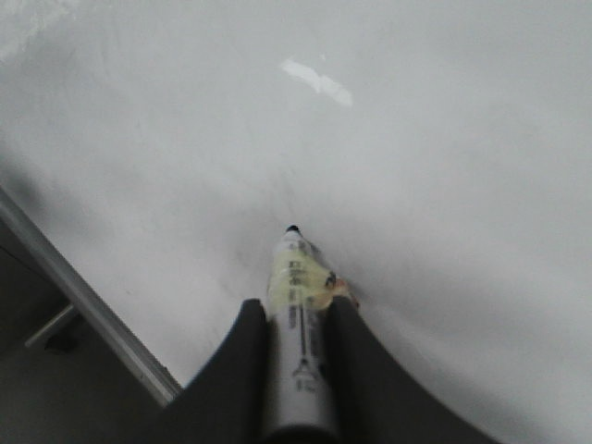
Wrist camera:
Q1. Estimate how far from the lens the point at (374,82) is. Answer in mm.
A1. 172 mm

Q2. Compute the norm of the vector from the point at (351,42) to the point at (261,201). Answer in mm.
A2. 79 mm

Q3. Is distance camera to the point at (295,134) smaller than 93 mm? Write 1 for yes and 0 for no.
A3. 0

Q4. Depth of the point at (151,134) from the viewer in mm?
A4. 245 mm

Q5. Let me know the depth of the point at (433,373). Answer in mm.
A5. 174 mm

